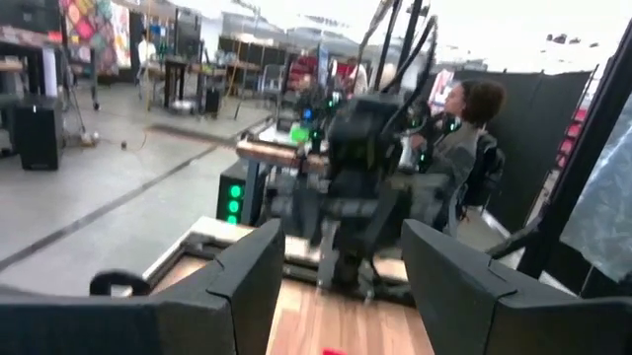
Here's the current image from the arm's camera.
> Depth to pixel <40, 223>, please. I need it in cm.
218.1 centimetres, roughly.
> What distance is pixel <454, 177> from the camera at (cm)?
Around 177.0 centimetres.
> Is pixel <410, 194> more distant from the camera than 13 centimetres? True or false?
True.
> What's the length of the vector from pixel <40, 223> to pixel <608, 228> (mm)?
Estimated: 3829 millimetres.
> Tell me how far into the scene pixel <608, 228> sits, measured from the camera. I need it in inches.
Close to 82.0 inches.
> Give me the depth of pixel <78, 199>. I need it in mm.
It's about 2574 millimetres away.
